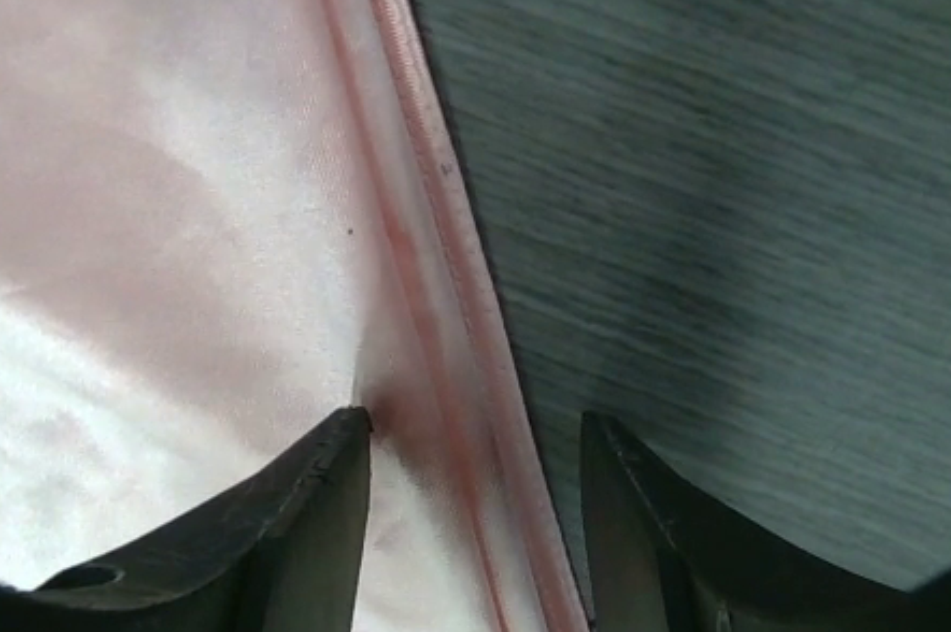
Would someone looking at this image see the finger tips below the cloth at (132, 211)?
yes
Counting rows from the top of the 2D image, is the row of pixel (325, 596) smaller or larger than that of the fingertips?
larger
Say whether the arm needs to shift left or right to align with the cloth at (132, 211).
left
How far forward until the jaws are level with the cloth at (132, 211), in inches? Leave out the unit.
1.5
